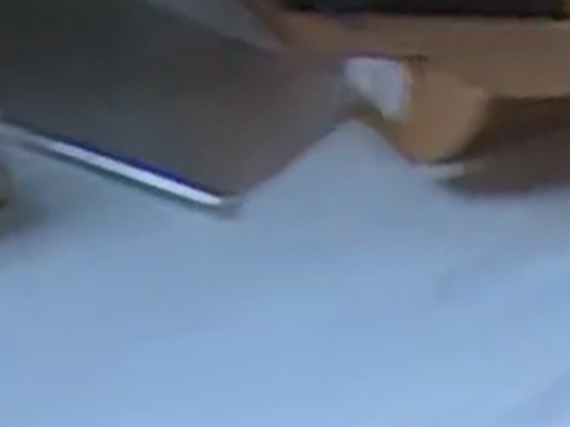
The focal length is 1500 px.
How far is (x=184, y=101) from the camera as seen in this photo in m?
0.93

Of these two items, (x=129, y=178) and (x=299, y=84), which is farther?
(x=299, y=84)

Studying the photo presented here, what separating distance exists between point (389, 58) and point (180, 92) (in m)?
0.18

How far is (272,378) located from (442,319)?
88 millimetres

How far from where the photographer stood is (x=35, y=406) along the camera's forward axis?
0.68 meters

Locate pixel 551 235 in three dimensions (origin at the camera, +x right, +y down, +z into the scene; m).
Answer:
(0.138, 0.012, 0.767)

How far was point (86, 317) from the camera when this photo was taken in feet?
2.36

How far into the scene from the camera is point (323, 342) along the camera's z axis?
729 mm

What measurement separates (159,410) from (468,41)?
279 millimetres

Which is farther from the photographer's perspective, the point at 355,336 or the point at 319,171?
the point at 319,171

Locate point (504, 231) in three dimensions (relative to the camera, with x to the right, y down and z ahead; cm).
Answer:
(11.5, 1.0, 77.7)

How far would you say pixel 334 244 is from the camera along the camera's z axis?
2.564ft

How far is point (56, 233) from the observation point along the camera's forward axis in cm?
75.6

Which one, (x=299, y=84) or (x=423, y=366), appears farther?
(x=299, y=84)

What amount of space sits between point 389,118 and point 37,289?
222 millimetres

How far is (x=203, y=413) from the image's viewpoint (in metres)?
0.70

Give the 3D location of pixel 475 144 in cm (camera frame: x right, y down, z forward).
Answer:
(10.3, -3.7, 80.6)

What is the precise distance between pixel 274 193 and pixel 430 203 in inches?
3.31

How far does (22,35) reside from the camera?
0.98 metres

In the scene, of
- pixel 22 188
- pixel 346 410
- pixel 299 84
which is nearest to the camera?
pixel 346 410

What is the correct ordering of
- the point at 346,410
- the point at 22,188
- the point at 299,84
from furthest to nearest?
the point at 299,84 → the point at 22,188 → the point at 346,410

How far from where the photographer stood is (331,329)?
0.74 metres

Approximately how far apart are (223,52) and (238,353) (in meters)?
0.25
